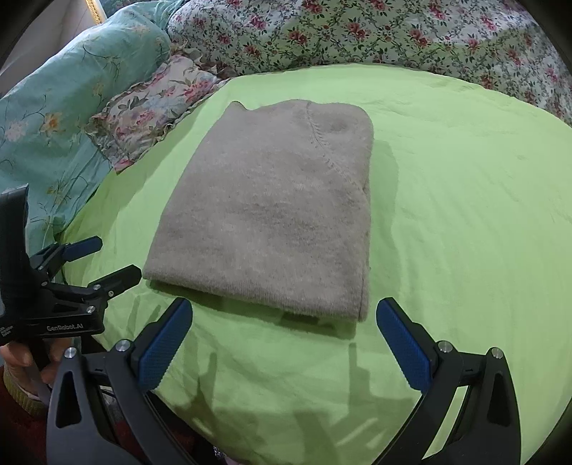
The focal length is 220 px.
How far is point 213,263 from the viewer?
0.181 m

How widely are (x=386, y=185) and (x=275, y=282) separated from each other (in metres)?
0.168

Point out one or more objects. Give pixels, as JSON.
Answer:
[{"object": "teal duvet", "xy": [71, 100]}]

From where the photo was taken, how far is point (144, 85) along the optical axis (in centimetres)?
45.3

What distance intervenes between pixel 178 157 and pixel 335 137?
0.335m

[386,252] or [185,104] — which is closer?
[386,252]

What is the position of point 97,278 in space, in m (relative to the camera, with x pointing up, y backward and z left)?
(-0.074, -0.277, 0.325)

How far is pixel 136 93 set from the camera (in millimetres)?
442

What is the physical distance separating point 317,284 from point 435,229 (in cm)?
13.5

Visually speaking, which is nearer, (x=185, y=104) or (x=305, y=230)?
(x=305, y=230)

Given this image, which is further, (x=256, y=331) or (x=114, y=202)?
(x=114, y=202)

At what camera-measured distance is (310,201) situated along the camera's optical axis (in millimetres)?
182

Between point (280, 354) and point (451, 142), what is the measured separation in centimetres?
34.2

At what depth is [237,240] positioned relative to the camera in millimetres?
183

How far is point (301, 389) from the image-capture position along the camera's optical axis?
0.458 feet

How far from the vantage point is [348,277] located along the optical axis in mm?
143

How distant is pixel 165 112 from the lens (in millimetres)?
486

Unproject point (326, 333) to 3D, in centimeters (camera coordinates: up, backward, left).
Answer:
(-7.7, -16.1, -3.4)
